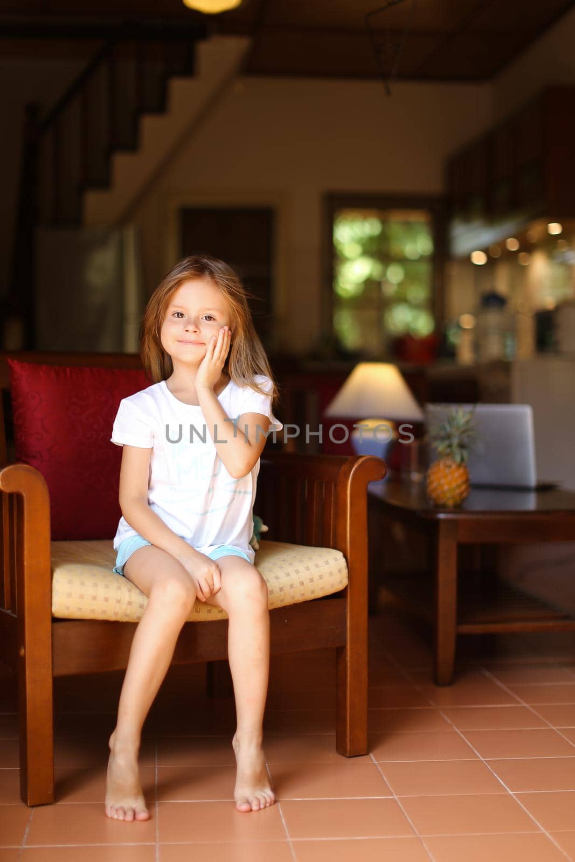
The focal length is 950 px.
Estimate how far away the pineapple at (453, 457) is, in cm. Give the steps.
Endpoints: (452, 407), (446, 508)
Actual size ≈ 29.4 cm
Size in the image = √((452 - 446)² + (508 - 407)²) = 101 px
Depth = focal length · actual size / size in the image = 950 · 29.4 / 101 = 276.5 cm
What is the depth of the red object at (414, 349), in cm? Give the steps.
Endpoints: (392, 349), (437, 349)
Actual size ≈ 33.9 cm
Size in the image = 437 - 392 = 45 px
Depth = focal length · actual size / size in the image = 950 · 33.9 / 45 = 715.7 cm
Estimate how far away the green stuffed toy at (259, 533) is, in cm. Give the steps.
Endpoints: (258, 516), (254, 551)
Actual size ≈ 8.0 cm
Size in the image = √((258 - 254)² + (551 - 516)²) = 35 px
Depth = focal length · actual size / size in the image = 950 · 8.0 / 35 = 217.1 cm
